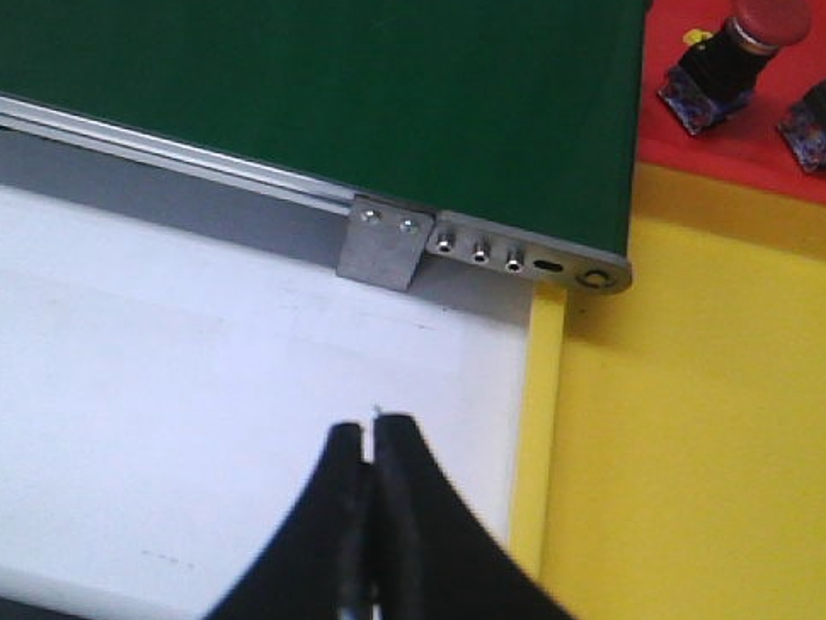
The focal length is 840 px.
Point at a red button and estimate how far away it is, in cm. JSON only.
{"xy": [772, 12], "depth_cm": 38.6}
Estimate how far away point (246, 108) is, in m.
0.334
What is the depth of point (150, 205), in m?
0.387
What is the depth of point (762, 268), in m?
0.413
